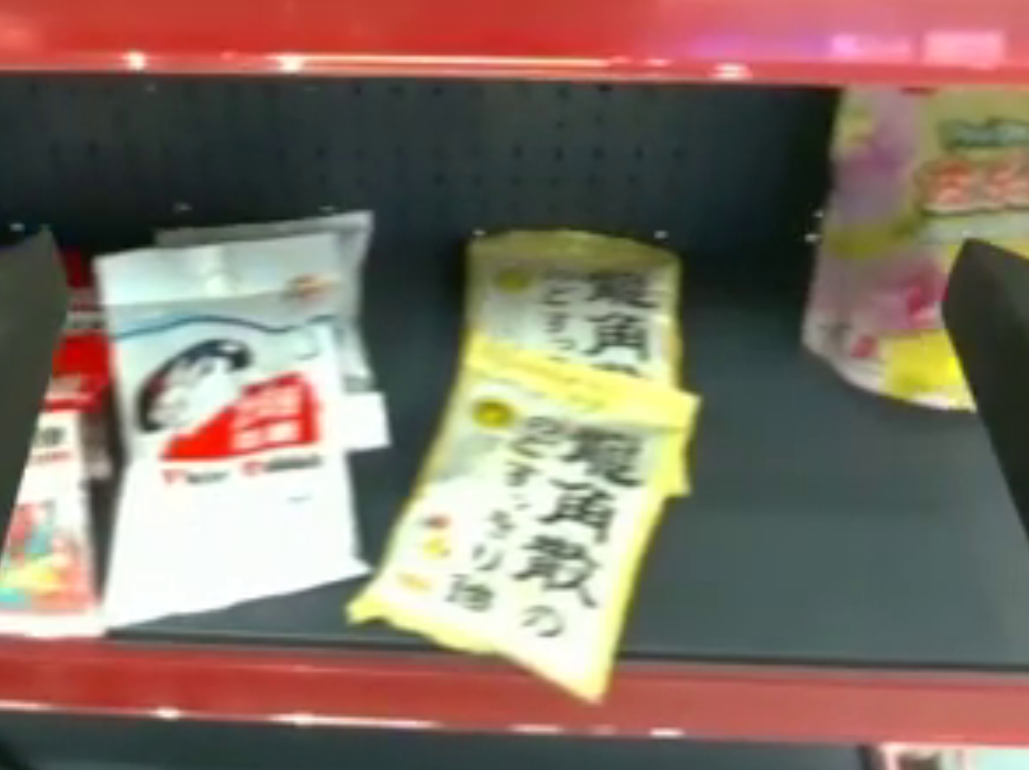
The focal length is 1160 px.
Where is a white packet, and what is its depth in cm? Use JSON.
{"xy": [232, 523], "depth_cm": 61.0}
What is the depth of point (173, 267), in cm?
68.0
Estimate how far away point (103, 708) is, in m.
0.605
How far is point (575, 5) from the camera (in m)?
0.276
